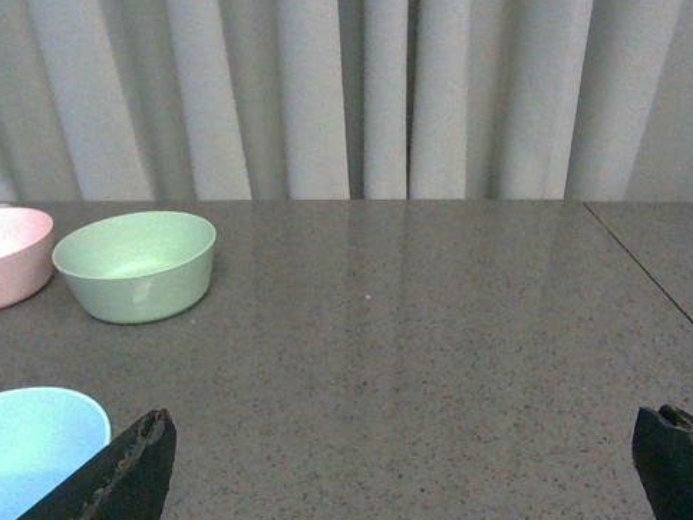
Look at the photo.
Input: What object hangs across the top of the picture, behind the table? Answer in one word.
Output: Curtain
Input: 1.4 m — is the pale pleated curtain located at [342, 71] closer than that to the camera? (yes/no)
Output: Yes.
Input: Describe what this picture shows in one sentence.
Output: A dark gripper reaches over a speckled grey-brown surface with pink, green and light blue bowls on the left and a pale pleated curtain behind.
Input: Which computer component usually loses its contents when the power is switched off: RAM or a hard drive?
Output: RAM
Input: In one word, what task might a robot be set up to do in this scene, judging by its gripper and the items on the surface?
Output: Sorting
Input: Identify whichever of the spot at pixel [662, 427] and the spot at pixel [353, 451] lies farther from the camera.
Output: The spot at pixel [353, 451].
